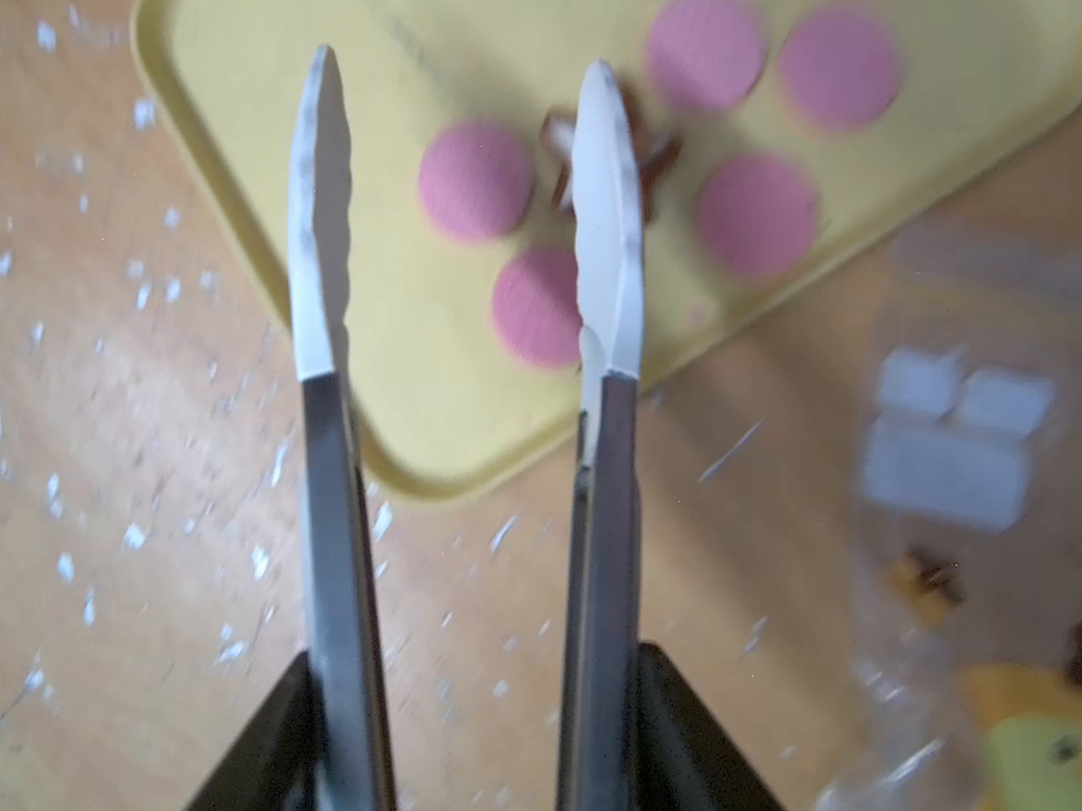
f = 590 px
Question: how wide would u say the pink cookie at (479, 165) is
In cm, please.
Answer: 4.3 centimetres

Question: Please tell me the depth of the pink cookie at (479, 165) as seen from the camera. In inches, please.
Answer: 8.6 inches

